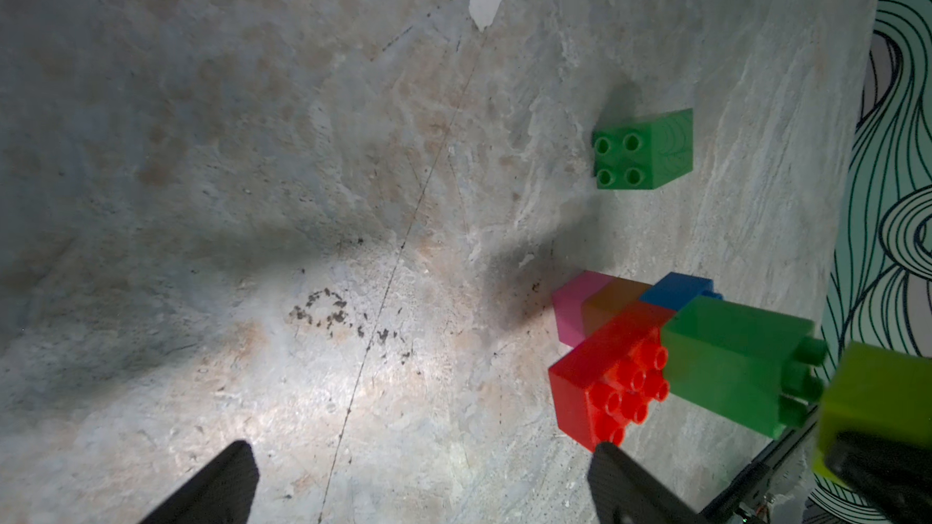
**Question:** if the hand moves 2.3 in straight ahead, does it still fall short of the loose green brick
**Answer:** yes

**Question:** left/right + up/down from the tool axis to the loose green brick
Use inches. Leave out the unit. Use signs: + is right and down.
**Answer:** [4.4, -2.0]

